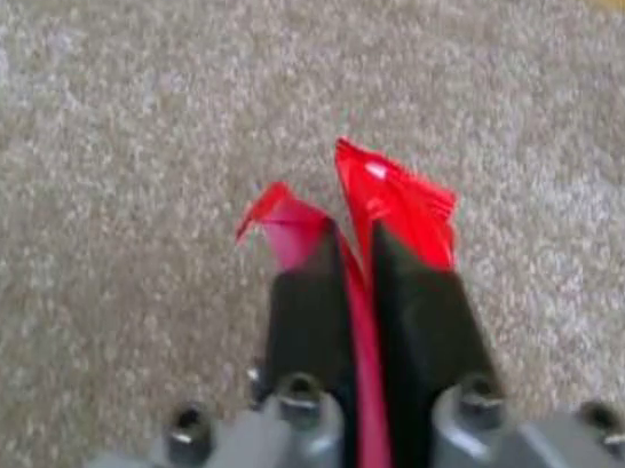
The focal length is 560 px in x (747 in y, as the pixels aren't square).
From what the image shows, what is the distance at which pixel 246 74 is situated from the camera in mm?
229

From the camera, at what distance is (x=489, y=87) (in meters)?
0.252

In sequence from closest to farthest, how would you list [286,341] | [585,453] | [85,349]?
[585,453]
[286,341]
[85,349]

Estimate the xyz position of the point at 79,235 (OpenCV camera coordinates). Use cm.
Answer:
(-7.6, 0.0, 18.2)

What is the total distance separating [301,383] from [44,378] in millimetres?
101

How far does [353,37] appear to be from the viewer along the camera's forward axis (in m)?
0.251

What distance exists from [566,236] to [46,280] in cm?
19.1

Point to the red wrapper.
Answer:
[395,190]

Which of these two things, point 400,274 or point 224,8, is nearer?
point 400,274

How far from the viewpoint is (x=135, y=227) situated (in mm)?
187

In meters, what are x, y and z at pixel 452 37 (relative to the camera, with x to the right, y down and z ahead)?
(0.066, -0.069, 0.263)

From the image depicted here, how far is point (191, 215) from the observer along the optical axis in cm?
19.4

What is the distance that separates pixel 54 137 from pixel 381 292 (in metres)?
0.134

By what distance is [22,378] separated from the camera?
0.158 m

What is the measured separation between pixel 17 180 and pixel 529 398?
18.1 cm

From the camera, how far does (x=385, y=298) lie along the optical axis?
120mm

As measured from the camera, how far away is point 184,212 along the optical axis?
19.4 centimetres

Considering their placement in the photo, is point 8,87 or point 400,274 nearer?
point 400,274
